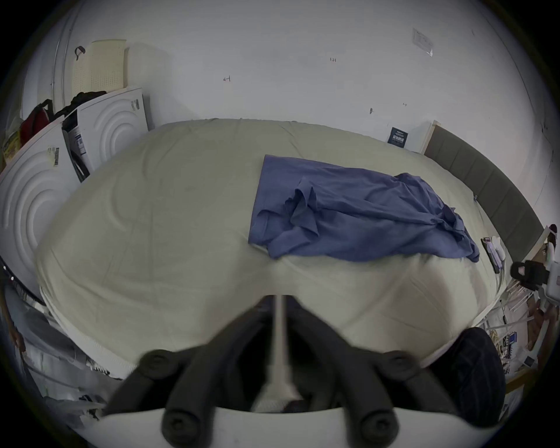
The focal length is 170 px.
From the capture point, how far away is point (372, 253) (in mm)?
240

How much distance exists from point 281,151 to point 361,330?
1.610ft

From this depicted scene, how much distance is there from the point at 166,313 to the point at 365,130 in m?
1.376

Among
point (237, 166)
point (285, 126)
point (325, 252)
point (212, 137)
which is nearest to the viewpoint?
point (325, 252)

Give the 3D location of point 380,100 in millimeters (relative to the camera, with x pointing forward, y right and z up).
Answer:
(804, 704, 868)

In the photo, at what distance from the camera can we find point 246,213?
11.20 inches

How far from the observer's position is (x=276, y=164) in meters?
0.388

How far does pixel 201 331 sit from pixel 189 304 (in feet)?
0.127

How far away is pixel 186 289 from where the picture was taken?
7.22 inches

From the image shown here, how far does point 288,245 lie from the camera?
0.234 meters

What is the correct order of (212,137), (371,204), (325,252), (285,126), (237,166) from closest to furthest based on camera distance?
(325,252), (371,204), (237,166), (212,137), (285,126)

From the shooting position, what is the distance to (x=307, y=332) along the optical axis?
65 mm

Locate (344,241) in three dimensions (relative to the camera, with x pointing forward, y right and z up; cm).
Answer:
(24.7, 10.1, -2.6)

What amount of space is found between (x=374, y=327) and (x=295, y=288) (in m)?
0.121

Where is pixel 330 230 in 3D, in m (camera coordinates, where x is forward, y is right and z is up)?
(0.257, 0.080, -0.010)

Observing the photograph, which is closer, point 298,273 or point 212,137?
point 298,273

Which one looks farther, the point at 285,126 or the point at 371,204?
the point at 285,126

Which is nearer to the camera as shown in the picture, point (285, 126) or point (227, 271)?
point (227, 271)

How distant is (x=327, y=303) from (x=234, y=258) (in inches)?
5.44

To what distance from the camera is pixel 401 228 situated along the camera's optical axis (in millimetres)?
275

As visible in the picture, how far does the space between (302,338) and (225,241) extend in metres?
0.202

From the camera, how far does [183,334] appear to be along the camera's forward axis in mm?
144

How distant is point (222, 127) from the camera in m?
0.665
